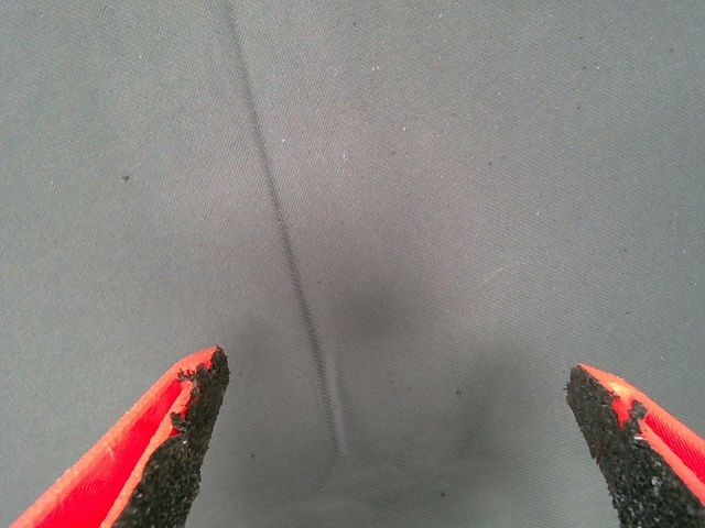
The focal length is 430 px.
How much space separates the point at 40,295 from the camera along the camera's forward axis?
136mm

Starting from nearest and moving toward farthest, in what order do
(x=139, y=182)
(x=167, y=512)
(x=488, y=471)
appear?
(x=167, y=512)
(x=139, y=182)
(x=488, y=471)

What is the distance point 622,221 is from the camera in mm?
156

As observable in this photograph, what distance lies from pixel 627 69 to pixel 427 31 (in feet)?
0.24

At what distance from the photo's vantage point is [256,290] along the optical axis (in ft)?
0.47

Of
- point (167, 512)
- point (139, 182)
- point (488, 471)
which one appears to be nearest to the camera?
point (167, 512)

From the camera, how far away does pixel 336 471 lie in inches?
6.02

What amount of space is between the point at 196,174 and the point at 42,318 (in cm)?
6.8

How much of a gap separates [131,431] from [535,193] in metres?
0.14

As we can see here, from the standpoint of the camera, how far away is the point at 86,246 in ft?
0.45

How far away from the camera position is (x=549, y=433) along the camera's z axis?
0.527ft

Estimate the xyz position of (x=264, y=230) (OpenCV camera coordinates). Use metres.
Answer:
(-0.031, -0.013, 0.142)

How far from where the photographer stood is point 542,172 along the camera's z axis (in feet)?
0.49

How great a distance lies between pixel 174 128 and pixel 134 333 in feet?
0.22

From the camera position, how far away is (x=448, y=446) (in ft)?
0.52

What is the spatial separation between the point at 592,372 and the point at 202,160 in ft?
0.41

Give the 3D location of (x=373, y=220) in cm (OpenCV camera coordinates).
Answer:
(0.5, -1.6, 14.6)

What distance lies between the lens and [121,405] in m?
0.14

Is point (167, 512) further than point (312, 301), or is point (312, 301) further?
point (312, 301)

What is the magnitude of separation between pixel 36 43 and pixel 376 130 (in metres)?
0.11

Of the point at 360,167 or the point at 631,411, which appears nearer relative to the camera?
the point at 631,411

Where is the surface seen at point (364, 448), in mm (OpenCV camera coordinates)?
(1, 65, 153)

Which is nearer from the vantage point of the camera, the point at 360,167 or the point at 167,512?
the point at 167,512
